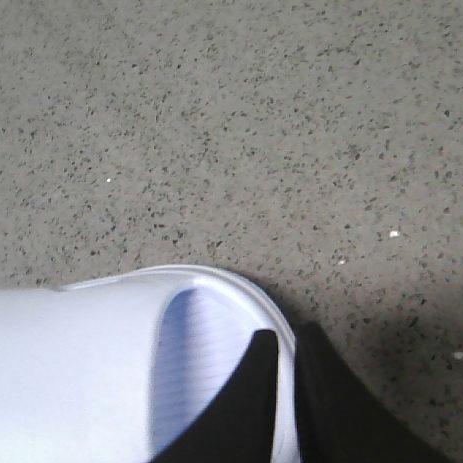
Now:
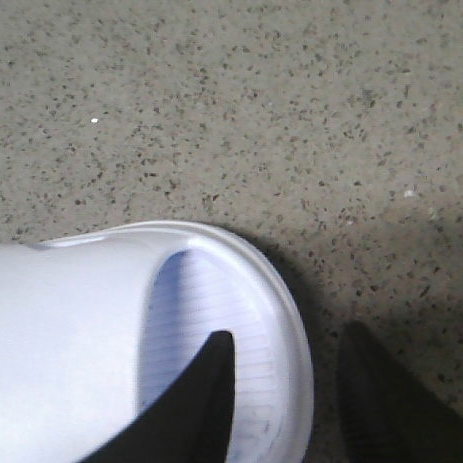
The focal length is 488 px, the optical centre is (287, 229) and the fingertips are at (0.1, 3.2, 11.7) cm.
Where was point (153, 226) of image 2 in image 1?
[162, 269]
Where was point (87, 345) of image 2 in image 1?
[102, 378]
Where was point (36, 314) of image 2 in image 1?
[55, 349]
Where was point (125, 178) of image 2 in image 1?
[136, 230]
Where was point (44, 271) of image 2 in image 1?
[63, 311]
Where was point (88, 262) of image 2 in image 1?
[103, 301]
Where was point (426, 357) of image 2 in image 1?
[418, 383]
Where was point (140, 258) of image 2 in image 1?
[150, 296]
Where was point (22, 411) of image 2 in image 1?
[40, 441]
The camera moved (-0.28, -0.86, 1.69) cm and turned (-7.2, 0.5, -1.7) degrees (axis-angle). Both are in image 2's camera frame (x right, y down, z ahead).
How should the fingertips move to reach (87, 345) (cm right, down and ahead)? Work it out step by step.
In image 1: (102, 378)
Lens distortion: small
Corrected for the turn = (102, 378) rotated by (7.2, -0.5, 1.7) degrees = (99, 308)
Disparity in y = 308 - 345 = -37 px
Pixels from centre = 308 - 229 = 79 px
Depth = (focal length * move down - pixels from centre * move ahead) / disparity = (488 * (-0.86) - 79 * 1.69) / (-37) = (-419.68 - 133.51) / (-37) = -553.19 / (-37) = 15.0 cm
Right of the camera = (x - centre x) * depth / focal length = (87 - 287) * 15.0 / 488 = -6.1 cm
Down from the camera = (y - centre y) * depth / focal length = (345 - 229) * 15.0 / 488 = 3.6 cm
From the fingertips = (right, down, depth) - fingertips = (-6.1, 3.6, 15.0) - (0.1, 3.2, 11.7) = (-6.2, 0.4, 3.3) cm
Between the fingers? no
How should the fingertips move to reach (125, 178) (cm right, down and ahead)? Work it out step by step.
In image 1: (136, 230)
Lens distortion: small
Corrected for the turn = (136, 230) rotated by (7.2, -0.5, 1.7) degrees = (131, 164)
Disparity in y = 164 - 178 = -14 px
Pixels from centre = 164 - 229 = -65 px
Depth = (focal length * move down - pixels from centre * move ahead) / disparity = (488 * (-0.86) - (-65) * 1.69) / (-14) = (-419.68 - (-109.85)) / (-14) = -309.83 / (-14) = 22.1 cm
Right of the camera = (x - centre x) * depth / focal length = (125 - 287) * 22.1 / 488 = -7.3 cm
Down from the camera = (y - centre y) * depth / focal length = (178 - 229) * 22.1 / 488 = -2.3 cm
From the fingertips = (right, down, depth) - fingertips = (-7.3, -2.3, 22.1) - (0.1, 3.2, 11.7) = (-7.4, -5.5, 10.4) cm
Between the fingers? no
